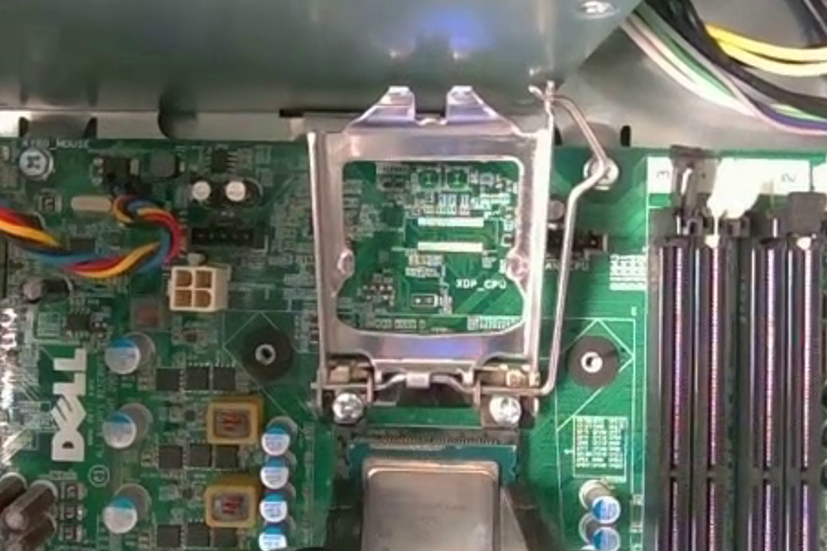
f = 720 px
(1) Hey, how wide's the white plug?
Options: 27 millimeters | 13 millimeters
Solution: 13 millimeters
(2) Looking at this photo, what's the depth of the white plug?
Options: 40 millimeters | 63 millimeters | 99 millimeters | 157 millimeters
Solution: 157 millimeters
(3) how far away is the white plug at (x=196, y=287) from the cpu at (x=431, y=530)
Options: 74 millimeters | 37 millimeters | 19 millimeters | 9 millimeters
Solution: 74 millimeters
